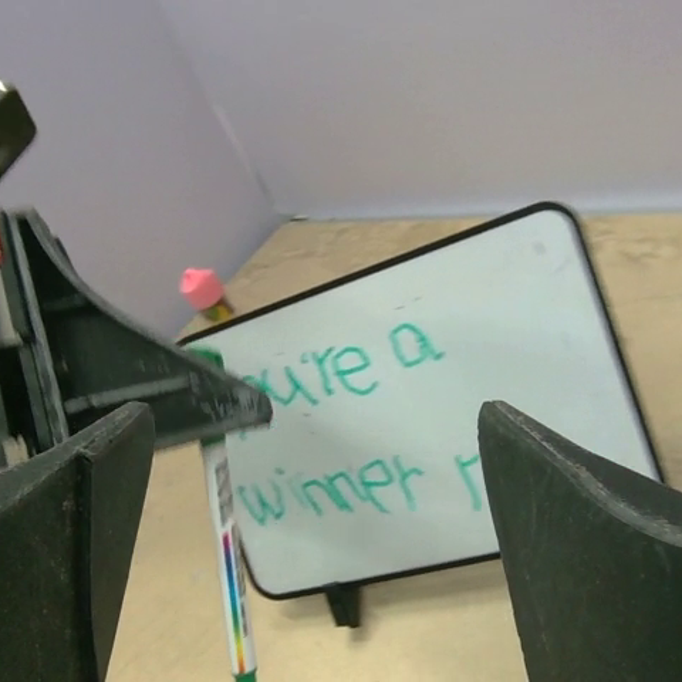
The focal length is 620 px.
What is the depth gap between the gripper fingertips and the whiteboard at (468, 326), along the approach direction only?
A. 17.4 cm
B. 25.7 cm
-> A.
How far ahead, along the approach direction, is the marker at (216, 453) from the gripper fingers?
A. 4.3 cm
B. 7.1 cm
-> A.
